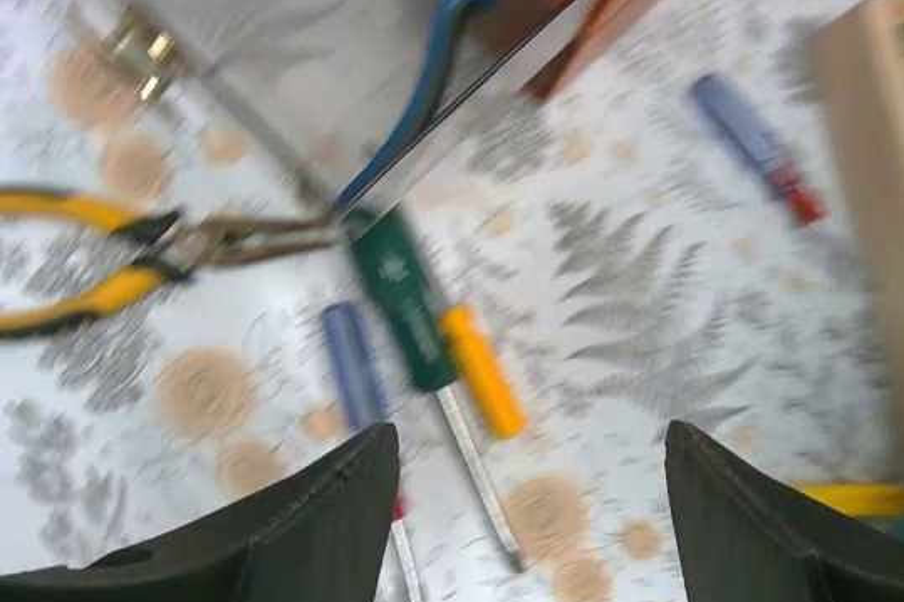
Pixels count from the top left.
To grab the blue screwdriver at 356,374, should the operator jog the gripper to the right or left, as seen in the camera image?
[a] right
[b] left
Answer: [b]
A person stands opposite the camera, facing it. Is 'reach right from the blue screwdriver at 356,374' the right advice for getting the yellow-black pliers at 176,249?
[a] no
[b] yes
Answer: [b]
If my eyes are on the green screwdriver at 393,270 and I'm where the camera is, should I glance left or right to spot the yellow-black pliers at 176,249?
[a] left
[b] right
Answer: [a]
